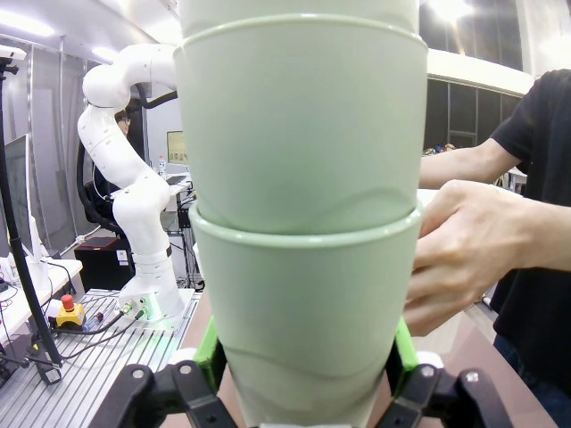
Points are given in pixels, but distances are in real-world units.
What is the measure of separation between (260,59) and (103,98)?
831 millimetres

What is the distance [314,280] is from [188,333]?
0.603 metres

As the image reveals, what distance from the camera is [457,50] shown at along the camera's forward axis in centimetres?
493.4

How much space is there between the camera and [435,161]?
0.599m

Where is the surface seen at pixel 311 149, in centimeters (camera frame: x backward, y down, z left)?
(-6.2, -1.5, -0.5)

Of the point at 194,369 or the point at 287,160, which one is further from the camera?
the point at 194,369

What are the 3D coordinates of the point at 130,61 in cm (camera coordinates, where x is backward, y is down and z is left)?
(-69.9, -43.3, 41.1)

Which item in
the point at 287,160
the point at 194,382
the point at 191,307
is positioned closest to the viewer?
the point at 287,160

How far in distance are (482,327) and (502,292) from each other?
1723 millimetres

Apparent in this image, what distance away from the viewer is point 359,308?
0.078 metres

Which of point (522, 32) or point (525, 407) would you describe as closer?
point (525, 407)

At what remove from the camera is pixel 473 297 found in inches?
8.03

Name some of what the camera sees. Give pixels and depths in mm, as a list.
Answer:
- bottom cup [303, 313]: 77 mm

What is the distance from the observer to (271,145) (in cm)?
6.2

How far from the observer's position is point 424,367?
92mm

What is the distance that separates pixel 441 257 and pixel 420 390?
0.138 m

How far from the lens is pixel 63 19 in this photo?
7.041 ft

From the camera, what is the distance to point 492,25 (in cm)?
452.9
